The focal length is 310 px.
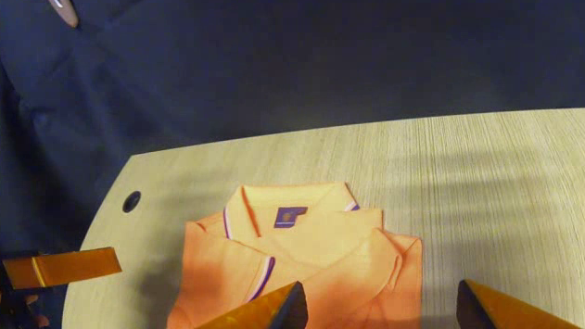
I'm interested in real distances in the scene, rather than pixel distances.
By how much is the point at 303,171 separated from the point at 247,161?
4.40 inches

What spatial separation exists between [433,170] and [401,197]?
5.2 centimetres

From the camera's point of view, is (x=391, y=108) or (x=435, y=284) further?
(x=391, y=108)

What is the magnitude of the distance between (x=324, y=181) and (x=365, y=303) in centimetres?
17.9

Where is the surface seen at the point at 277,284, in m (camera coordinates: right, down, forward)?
(-0.021, 0.133, 0.274)

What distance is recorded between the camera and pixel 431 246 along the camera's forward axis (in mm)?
242

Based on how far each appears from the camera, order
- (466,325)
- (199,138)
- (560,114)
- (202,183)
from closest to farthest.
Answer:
(466,325)
(560,114)
(202,183)
(199,138)

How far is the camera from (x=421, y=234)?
0.257m

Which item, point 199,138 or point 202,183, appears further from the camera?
point 199,138

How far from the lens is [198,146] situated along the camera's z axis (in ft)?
1.836

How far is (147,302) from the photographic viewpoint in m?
0.340

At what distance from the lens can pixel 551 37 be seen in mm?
198

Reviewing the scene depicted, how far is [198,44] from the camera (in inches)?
13.72

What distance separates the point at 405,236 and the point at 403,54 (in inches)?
8.72

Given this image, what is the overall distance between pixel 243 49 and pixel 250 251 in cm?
26.6

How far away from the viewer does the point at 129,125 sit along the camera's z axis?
0.556 metres

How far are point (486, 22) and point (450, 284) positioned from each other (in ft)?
0.950

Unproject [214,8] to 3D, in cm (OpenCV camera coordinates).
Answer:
(-10.2, -19.7, 29.4)

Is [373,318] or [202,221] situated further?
[202,221]

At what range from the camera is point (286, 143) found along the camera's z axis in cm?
45.3

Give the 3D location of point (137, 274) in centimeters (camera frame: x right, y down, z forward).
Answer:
(-25.0, 18.2, 38.6)

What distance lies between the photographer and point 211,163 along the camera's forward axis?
19.64 inches

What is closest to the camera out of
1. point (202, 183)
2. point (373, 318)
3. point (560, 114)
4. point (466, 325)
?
point (466, 325)
